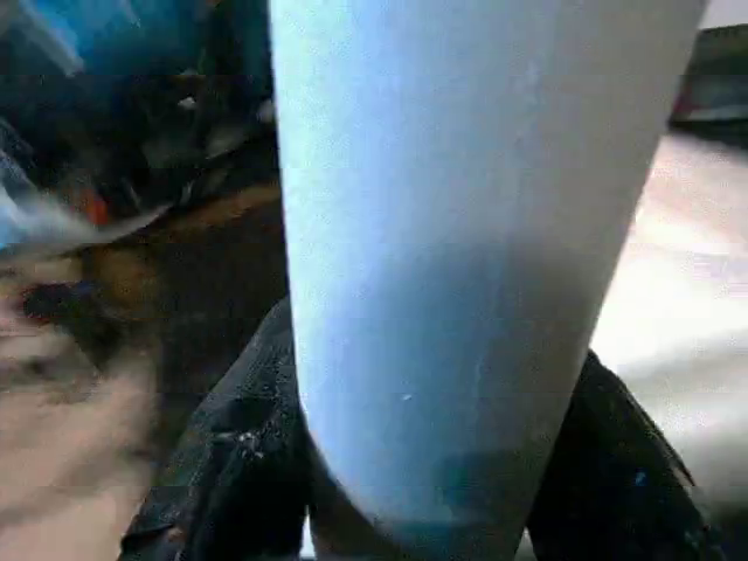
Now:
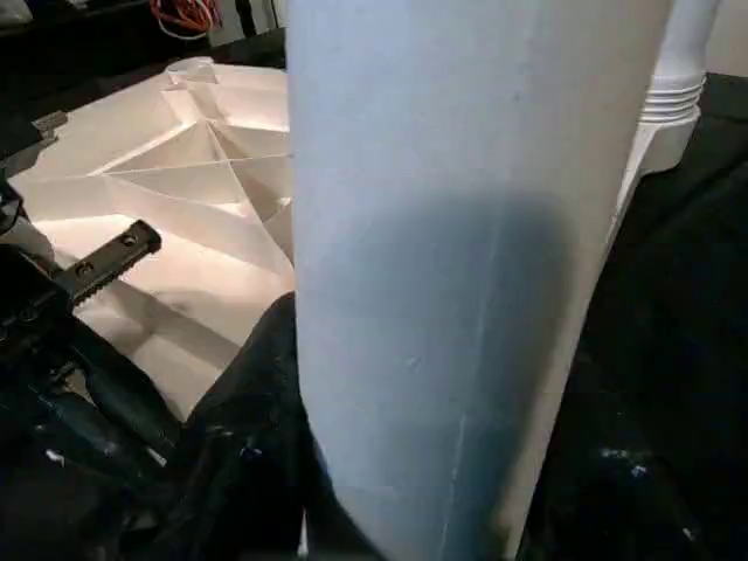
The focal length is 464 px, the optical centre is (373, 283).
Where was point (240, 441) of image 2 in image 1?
on the gripper
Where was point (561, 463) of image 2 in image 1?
on the gripper
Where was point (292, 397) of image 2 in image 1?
on the gripper
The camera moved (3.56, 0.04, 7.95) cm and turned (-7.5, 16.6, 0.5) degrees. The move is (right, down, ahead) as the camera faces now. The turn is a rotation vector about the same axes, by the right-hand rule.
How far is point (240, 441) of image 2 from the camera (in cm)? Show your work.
Match in image 1: it moves with the camera, so can't triangulate
Estimated depth: about 6.0 cm
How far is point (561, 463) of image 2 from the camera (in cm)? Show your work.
Match in image 1: it moves with the camera, so can't triangulate
Estimated depth: about 6.7 cm
